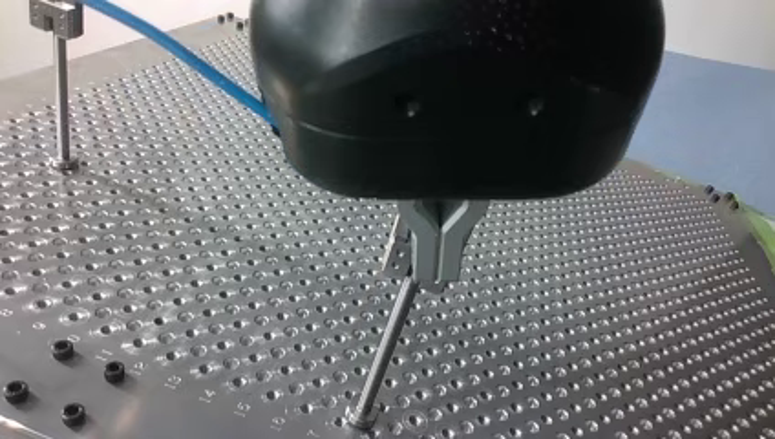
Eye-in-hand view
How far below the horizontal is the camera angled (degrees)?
30 degrees.
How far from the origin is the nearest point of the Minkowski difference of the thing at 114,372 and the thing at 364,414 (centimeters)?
12 cm.
